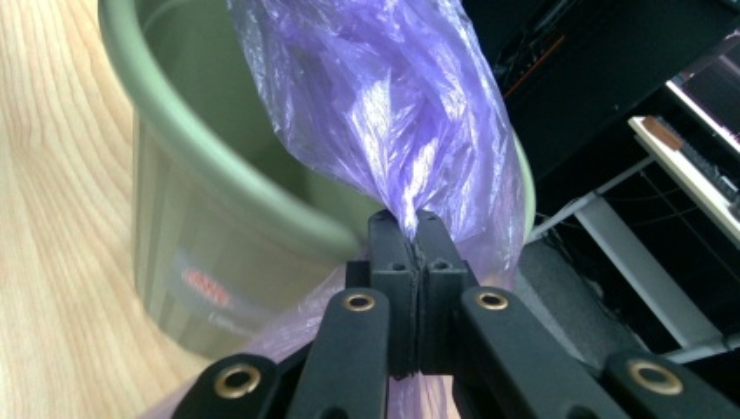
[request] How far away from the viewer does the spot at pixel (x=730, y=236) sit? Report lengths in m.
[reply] About 1.133 m from the camera.
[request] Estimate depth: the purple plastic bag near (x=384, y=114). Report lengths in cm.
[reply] Around 11.7 cm.
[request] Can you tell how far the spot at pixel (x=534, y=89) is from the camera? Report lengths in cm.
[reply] The spot at pixel (x=534, y=89) sits about 183.0 cm away.
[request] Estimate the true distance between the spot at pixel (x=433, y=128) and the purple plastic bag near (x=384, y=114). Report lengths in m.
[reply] 0.017 m
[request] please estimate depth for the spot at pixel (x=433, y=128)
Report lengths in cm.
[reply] 12.3 cm or so.
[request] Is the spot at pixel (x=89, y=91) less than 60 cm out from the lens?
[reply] yep
